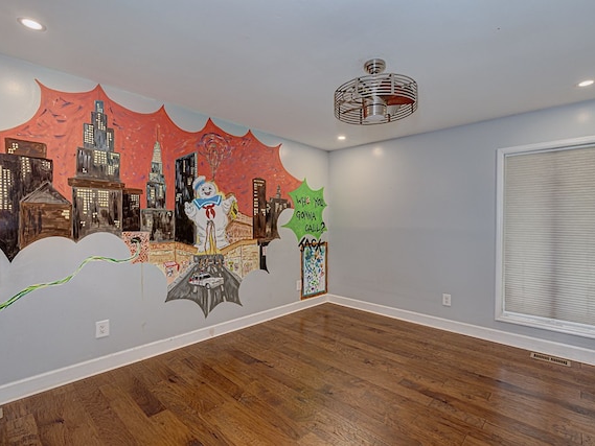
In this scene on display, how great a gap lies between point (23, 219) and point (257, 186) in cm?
216

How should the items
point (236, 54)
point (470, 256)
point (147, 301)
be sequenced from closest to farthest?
point (236, 54) < point (147, 301) < point (470, 256)

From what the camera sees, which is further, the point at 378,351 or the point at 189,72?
the point at 378,351

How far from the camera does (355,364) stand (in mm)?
2689

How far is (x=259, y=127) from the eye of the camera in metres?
3.59

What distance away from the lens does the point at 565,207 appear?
2.84 metres

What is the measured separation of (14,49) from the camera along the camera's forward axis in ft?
6.56

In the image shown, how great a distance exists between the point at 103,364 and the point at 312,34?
9.57 feet

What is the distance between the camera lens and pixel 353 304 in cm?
436

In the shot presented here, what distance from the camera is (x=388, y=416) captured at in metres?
1.98

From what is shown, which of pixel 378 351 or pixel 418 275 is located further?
pixel 418 275

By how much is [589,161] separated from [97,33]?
3.98 metres

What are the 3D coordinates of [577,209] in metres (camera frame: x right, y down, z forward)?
(2.59, -0.13, 2.78)

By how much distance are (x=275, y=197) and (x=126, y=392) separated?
8.23 ft

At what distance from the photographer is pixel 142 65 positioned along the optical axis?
217 cm

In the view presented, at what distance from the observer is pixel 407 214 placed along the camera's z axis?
3845 millimetres

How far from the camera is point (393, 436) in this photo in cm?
180

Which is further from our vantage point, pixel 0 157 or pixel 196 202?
pixel 196 202

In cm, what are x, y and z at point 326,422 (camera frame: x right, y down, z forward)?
(19, 127, 192)

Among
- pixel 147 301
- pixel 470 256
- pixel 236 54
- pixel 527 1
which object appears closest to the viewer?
pixel 527 1

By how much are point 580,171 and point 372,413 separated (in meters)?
2.84

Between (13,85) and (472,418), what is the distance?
150 inches

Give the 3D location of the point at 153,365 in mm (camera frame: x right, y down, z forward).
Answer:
(-1253, 1235, 2641)
